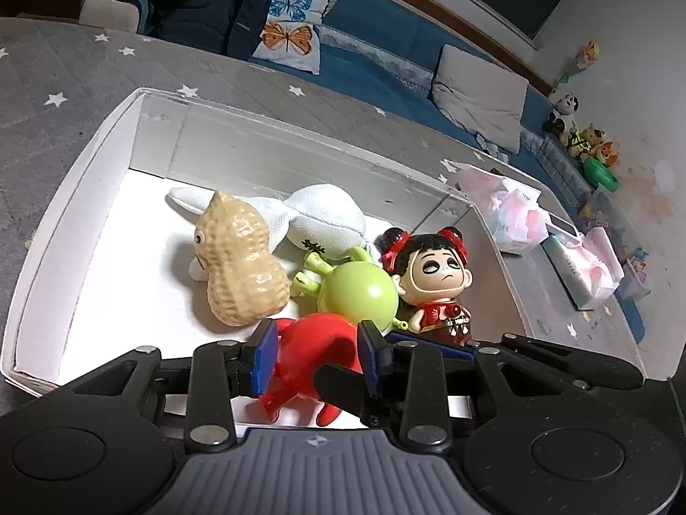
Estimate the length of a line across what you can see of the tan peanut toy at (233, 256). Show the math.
Physical span ~ 3.8 cm
Edge pixels: (203, 268), (268, 244)
Span in the image = sqrt((268 - 203)**2 + (268 - 244)**2) = 69 px
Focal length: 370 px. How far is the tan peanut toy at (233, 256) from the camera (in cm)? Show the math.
Distance from the camera = focal length * physical span / span in the image = 370 * 3.8 / 69 = 20.4 cm
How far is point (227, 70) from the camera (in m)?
0.416
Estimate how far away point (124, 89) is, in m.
0.311
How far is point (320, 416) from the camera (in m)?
0.175
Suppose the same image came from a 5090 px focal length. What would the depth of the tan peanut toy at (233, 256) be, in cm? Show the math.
Distance from the camera = focal length * physical span / span in the image = 5090 * 3.8 / 69 = 280.3 cm
